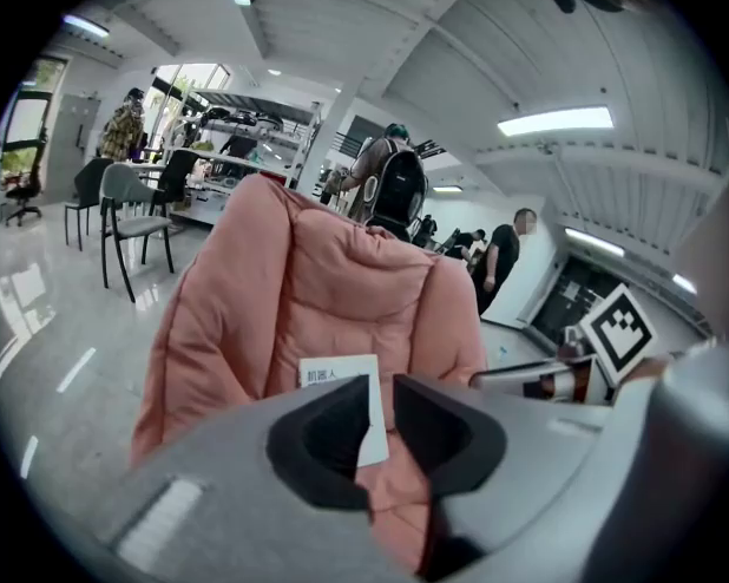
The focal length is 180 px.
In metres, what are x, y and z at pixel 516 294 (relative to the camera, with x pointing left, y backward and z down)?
(-3.195, -3.055, 0.068)

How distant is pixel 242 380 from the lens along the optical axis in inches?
9.50

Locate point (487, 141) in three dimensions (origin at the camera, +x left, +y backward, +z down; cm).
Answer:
(-184.0, -185.0, -229.2)

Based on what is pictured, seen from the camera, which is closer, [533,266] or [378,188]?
[378,188]

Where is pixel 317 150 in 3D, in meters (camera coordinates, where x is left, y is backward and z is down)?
(0.646, -2.000, -1.900)

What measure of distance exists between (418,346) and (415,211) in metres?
0.829

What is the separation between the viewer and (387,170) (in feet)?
2.757

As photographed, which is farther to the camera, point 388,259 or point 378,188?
point 378,188

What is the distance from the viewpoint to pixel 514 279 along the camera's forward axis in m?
2.801

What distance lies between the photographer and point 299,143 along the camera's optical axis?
5.317ft

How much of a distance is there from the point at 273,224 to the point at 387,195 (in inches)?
32.12

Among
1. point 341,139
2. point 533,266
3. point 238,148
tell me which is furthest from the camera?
point 341,139

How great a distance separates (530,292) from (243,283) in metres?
4.937

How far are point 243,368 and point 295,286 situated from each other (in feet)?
0.571

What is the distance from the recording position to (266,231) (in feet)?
0.908

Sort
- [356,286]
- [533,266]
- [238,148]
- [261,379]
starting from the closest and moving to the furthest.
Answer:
[261,379] → [356,286] → [238,148] → [533,266]

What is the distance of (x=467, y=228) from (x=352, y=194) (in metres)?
2.779

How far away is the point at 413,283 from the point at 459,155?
3.318 metres

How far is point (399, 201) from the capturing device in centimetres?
95.2

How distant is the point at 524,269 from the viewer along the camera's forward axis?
2739 millimetres

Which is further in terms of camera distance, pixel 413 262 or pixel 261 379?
pixel 413 262

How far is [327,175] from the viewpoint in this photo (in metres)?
3.701

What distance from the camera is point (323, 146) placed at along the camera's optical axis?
2.002 m
